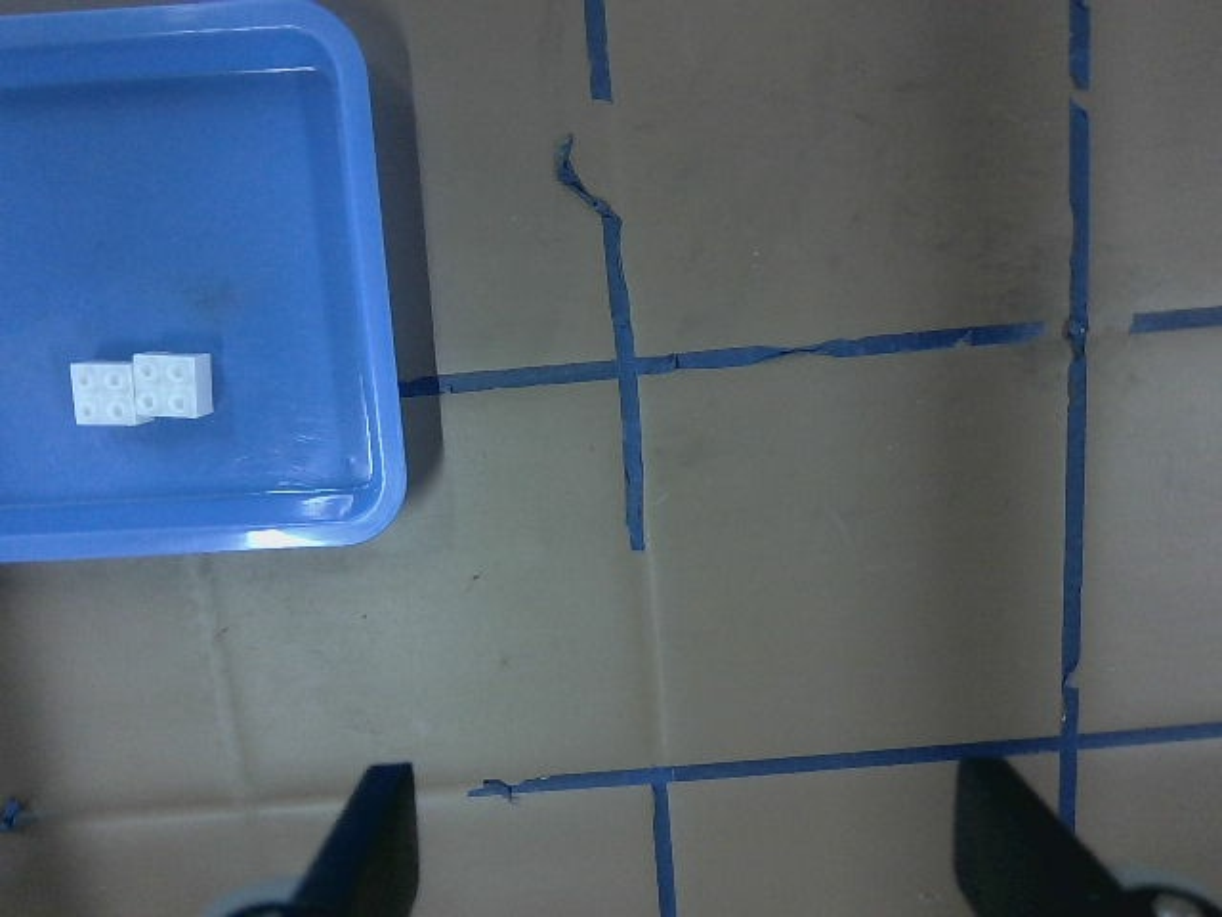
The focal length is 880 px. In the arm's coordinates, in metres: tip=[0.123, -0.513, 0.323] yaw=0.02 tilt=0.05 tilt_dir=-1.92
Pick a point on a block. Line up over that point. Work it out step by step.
Block: pixel (172, 381)
Spot straight below the gripper: (650, 480)
Gap right in the image ≈ -0.244 m
Gap up in the image ≈ 0.060 m
Image right, in the arm's axes = (cos(yaw), sin(yaw)) = (cos(0.02), sin(0.02)) = (1.000, 0.020)
Image up, in the arm's axes = (-sin(yaw), cos(yaw)) = (-0.020, 1.000)
Move = gap right × image right + gap up × image up = -0.244 × (1.000, 0.020) + 0.060 × (-0.020, 1.000) = (-0.245, 0.055) m
New position = tip + move = (0.123, -0.513) + (-0.245, 0.055) = (-0.122, -0.458) m
Distance to move = √((-0.245)² + 0.055²) = 0.251 m
Already lined up (within 0.02 m)? 0.251 ≥ 0.02, so no
